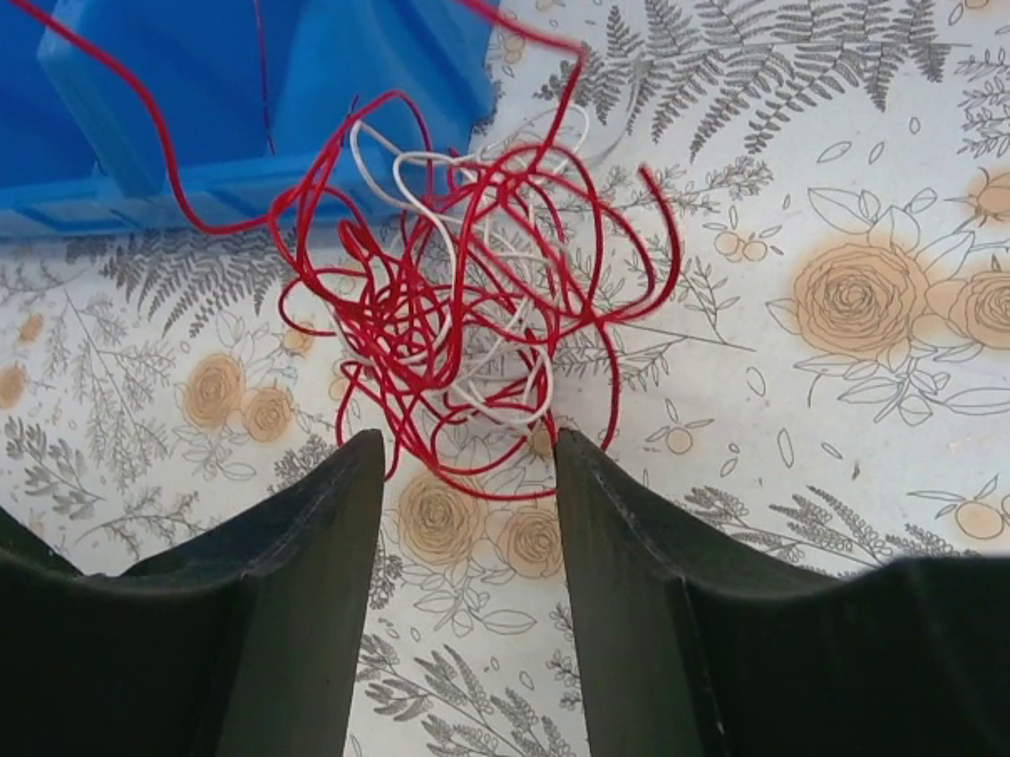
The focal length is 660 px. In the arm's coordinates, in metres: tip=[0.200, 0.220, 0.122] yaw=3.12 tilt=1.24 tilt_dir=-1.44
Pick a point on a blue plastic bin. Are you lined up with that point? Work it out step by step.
Blue plastic bin: at (47, 144)
Going straight down, the gripper lands at: (596, 502)
Offset right in the image ≈ -0.322 m
Offset up in the image ≈ 0.231 m
Image right, in the arm's axes = (cos(yaw), sin(yaw)) = (cos(3.12), sin(3.12)) = (-1.000, 0.022)
Image up, in the arm's axes = (-sin(yaw), cos(yaw)) = (-0.022, -1.000)
Move = offset right · image right + offset up · image up = -0.322 · (-1.000, 0.022) + 0.231 · (-0.022, -1.000) = (0.317, -0.238) m
Goal = tip + move = (0.200, 0.220) + (0.317, -0.238) = (0.517, -0.018) m
Length of the move = √(0.317² + (-0.238)²) = 0.396 m
Lined up (within 0.02 m)? 0.396 ≥ 0.02, so no
